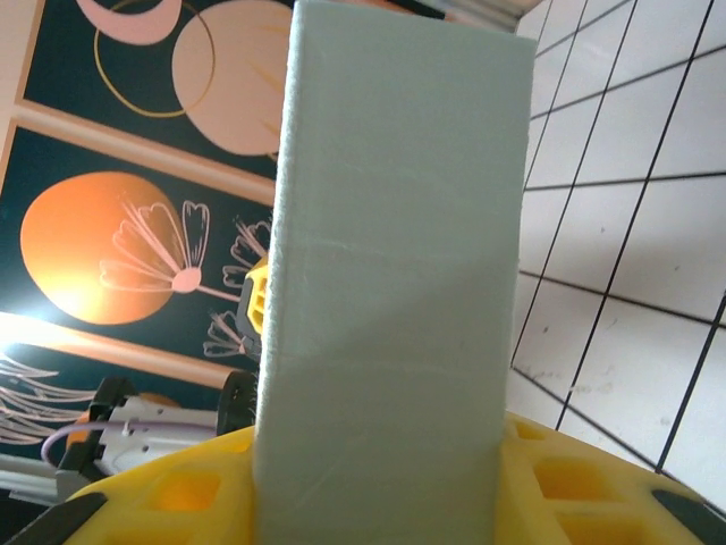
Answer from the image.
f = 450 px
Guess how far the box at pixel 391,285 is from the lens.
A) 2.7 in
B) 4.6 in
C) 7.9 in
A
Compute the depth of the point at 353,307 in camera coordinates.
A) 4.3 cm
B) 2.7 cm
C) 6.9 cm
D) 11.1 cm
C
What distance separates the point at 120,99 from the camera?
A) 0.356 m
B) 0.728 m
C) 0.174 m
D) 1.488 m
B
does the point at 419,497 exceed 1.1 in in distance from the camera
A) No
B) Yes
B
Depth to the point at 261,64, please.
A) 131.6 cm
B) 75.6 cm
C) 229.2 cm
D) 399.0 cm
B
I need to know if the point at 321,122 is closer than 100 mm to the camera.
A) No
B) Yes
B
